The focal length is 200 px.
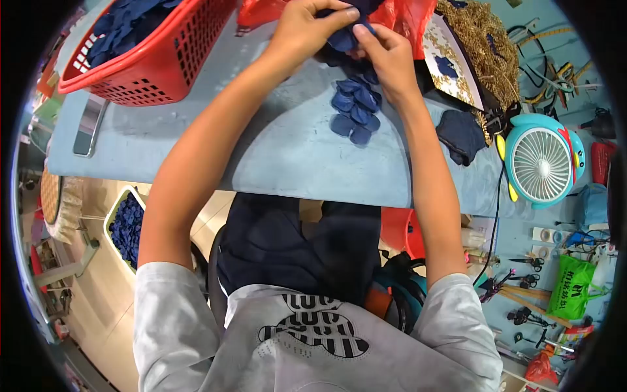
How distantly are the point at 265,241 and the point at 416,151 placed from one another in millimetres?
297

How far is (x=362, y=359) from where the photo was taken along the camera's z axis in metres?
0.160

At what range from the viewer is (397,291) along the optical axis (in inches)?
14.10

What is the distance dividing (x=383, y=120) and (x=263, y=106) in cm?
16.5

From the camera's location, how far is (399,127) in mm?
265

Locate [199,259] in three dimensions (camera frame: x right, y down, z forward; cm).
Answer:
(-29.3, 14.7, 41.9)

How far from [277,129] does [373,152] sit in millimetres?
125

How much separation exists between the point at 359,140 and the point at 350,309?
0.751 feet

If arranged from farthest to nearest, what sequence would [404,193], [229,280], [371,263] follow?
[371,263] > [229,280] > [404,193]

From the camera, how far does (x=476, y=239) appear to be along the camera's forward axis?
1048mm

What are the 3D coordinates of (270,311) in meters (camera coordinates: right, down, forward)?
(-0.065, 0.155, 0.242)

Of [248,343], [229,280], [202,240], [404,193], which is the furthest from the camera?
[202,240]

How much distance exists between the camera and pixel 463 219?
1207 millimetres

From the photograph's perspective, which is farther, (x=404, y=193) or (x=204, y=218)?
(x=204, y=218)

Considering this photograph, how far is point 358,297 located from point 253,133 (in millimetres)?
385

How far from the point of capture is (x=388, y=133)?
0.259 meters

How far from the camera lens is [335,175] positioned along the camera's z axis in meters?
0.244

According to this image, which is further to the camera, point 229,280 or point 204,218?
point 204,218

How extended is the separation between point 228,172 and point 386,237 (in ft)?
3.393

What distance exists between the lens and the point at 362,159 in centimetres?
24.9

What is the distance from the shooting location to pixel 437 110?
285mm

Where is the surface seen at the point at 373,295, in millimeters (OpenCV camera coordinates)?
(128, 219, 411)
